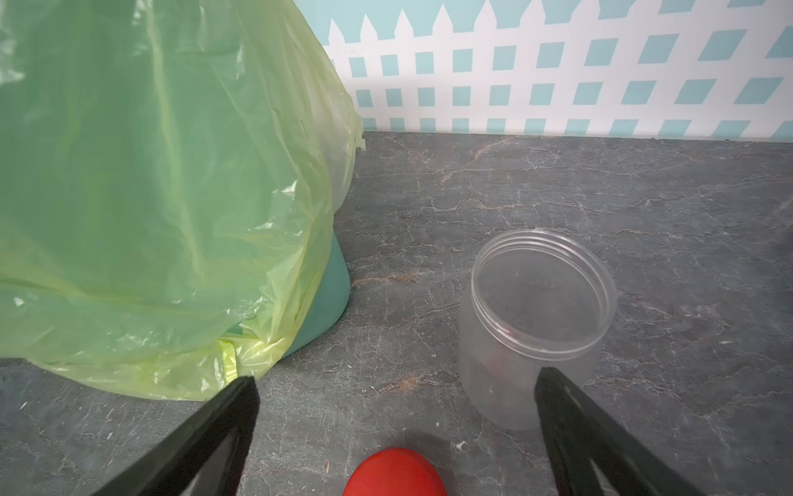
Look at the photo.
What is the remaining forward travel for the fingers to reach the jar at (513,336)?
Answer:
~1.2 inches.
What is the remaining forward travel for the fingers to reach the green bag at (180,121)?
Answer:
~2.1 inches.
What is the remaining forward travel for the fingers to reach the red lid at (395,472)?
Answer:
~1.3 inches.
Lateral shift needed to align the end effector with the green bag at (180,121)?
Answer:
Left by 3.3 inches.
Say the move that gets the fingers lined up with the red lid at (395,472).
Answer:
Right by 0.1 inches, then down by 4.4 inches.
Does reaching the jar at (513,336) mean moving the hand left or right?
Answer:
Right.
Tell me whether the green bag at (180,121) is above or below the gripper axis in the wrist view, and how far.
Answer:
Up by 3.1 inches.
